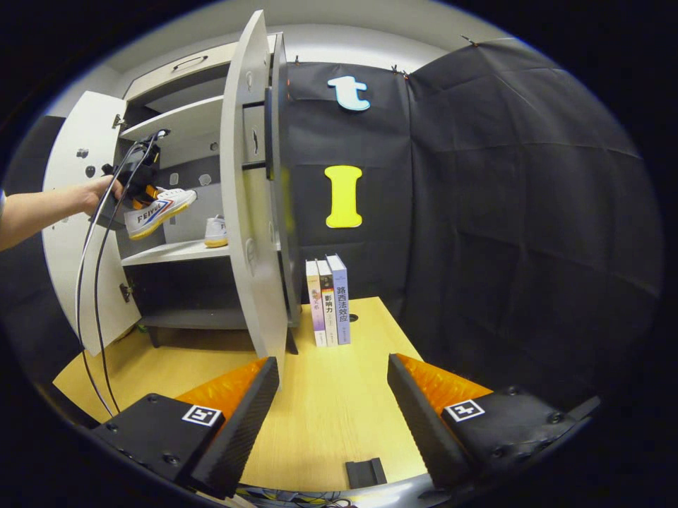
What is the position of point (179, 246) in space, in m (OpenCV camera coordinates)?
(-0.486, -0.029, 0.566)

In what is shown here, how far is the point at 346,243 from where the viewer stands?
99.0 centimetres

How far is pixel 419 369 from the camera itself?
108 millimetres

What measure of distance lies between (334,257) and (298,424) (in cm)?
52.5

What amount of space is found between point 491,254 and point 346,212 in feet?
2.026

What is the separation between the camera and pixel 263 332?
248mm

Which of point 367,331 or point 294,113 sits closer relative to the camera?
point 367,331

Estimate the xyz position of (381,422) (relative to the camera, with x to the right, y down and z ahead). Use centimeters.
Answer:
(8.7, 36.3, 30.7)

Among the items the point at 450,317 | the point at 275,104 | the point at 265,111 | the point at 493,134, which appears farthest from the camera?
the point at 450,317

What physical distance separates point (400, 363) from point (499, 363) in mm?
871

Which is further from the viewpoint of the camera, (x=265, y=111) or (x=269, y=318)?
(x=269, y=318)

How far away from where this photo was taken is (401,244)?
3.496 feet

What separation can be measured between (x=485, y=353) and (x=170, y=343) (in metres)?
1.170

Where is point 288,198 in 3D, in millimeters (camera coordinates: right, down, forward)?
(-125, -158, 537)

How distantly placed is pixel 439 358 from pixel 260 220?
107.3 cm

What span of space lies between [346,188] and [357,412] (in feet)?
2.923

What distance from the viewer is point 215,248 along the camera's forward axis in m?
0.471

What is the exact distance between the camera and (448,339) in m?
0.877

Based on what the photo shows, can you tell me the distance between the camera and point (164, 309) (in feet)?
1.719

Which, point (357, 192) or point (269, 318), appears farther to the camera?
point (357, 192)

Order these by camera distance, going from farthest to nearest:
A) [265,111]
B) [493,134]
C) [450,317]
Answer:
[450,317] → [493,134] → [265,111]

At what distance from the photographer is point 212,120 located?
1.611 ft

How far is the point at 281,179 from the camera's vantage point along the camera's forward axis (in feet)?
1.398
